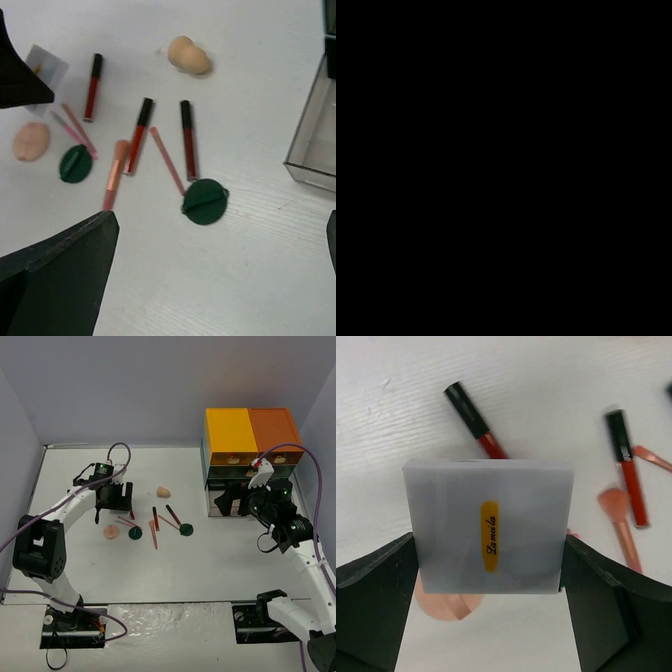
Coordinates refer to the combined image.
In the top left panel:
What's the camera's distance to the beige sponge at <187, 55>? Give it in centimetres. A rough figure will do. Write numbers in words. Forty-four centimetres
Which way is the beige sponge at <187, 55> from the fingertips, left or right, and how far? Give it in centimetres. A rough figure will do. Write numbers in words. Left by four centimetres
Quick one: fingertip distance to the open drawer at <314, 146>? Give it in centimetres. A rough figure will do. Write numbers in words. Twenty-seven centimetres
